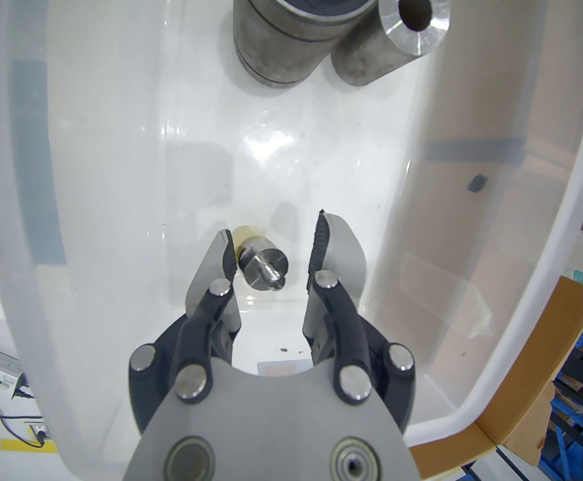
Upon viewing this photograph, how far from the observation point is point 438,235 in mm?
138

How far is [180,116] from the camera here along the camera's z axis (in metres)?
0.13

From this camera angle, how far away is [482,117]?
113mm

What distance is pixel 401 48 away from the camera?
90 millimetres

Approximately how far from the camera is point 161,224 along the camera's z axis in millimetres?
143

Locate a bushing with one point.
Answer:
(283, 42)

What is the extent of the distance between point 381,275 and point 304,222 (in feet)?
0.28

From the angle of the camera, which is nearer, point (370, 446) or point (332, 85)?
point (370, 446)

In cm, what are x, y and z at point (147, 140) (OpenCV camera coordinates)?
(-8.0, -5.3, 12.4)

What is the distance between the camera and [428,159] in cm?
14.7

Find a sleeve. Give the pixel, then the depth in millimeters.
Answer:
(391,42), 88 millimeters

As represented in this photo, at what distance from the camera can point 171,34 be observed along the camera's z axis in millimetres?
112

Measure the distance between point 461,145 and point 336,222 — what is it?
3.71 inches

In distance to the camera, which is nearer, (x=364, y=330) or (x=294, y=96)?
(x=364, y=330)

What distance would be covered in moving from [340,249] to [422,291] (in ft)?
0.30

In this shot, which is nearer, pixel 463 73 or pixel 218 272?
pixel 218 272

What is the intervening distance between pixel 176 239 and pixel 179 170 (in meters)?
0.05

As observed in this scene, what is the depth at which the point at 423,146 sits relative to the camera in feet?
0.50

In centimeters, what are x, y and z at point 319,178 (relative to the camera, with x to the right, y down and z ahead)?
(2.5, -3.7, 15.4)
